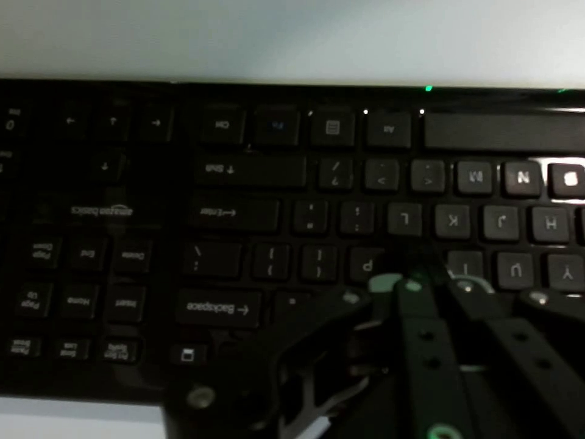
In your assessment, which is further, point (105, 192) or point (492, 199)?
point (105, 192)

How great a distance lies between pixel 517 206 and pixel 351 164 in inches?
2.71

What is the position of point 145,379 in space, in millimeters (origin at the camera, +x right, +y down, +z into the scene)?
(-55, 61, 175)

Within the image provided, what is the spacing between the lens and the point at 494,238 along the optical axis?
0.555 ft

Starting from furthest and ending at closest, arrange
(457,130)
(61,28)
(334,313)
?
1. (61,28)
2. (457,130)
3. (334,313)

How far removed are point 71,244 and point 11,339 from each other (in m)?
0.04

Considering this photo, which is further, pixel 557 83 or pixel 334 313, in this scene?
pixel 557 83

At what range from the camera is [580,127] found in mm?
178

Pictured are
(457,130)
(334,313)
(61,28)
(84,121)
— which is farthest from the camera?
(61,28)

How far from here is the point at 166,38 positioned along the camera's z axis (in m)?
0.23

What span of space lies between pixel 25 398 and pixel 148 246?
7.5 cm

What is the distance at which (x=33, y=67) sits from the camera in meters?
0.23

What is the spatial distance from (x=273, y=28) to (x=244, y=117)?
55 millimetres

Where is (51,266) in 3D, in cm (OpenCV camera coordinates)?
(-9.7, 1.9, 18.9)

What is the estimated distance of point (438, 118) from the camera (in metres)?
0.18

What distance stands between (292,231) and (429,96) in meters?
0.09

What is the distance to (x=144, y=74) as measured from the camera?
0.22m

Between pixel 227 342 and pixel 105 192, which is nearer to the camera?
pixel 227 342

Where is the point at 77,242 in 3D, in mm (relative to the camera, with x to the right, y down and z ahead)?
(-87, 10, 190)

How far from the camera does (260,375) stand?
0.302 feet

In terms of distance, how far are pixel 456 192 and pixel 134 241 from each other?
0.433ft

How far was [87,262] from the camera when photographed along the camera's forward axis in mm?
187

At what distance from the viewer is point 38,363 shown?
0.594ft
